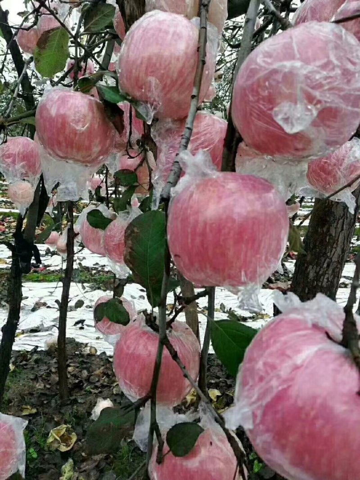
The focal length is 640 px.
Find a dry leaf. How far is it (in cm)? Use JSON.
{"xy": [61, 438], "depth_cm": 121.0}
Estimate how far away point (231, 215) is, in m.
0.412
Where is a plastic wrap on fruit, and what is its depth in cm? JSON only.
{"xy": [226, 228], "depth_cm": 41.2}
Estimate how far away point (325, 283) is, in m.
1.078
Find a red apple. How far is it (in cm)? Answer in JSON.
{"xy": [164, 63], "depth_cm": 47.7}
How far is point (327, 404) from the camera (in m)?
0.364
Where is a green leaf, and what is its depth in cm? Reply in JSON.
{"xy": [146, 252], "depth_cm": 54.3}
